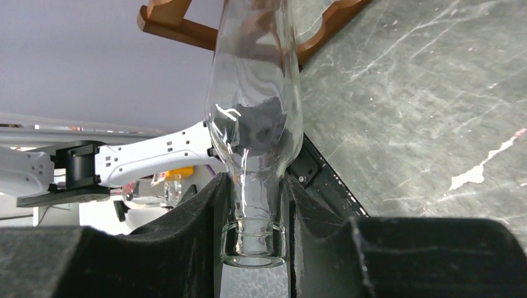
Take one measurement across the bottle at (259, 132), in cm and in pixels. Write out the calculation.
Real span ≈ 4.9 cm
Edges: (211, 135), (302, 130)
Apparent span = √((302 − 211)² + (135 − 130)²) = 91 px
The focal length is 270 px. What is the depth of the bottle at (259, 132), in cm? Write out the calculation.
Distance = focal length × real span ÷ apparent span = 270 × 4.9 ÷ 91 = 14.5 cm
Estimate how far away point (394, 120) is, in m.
0.351
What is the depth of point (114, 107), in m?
0.650
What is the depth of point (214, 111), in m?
0.143
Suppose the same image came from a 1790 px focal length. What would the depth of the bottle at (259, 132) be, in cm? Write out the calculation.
Distance = focal length × real span ÷ apparent span = 1790 × 4.9 ÷ 91 = 96.4 cm
